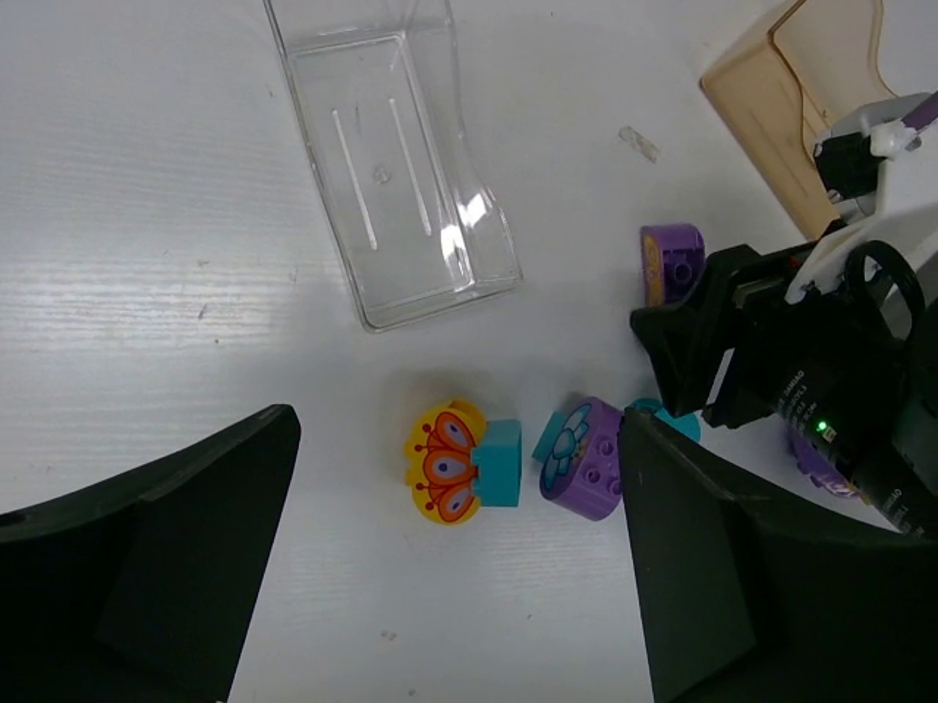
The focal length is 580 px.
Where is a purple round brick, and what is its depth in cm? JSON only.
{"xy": [578, 447], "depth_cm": 31.1}
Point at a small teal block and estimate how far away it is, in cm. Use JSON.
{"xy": [496, 457], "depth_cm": 28.4}
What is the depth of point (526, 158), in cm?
34.2
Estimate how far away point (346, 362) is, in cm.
32.0
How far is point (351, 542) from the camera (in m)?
0.33
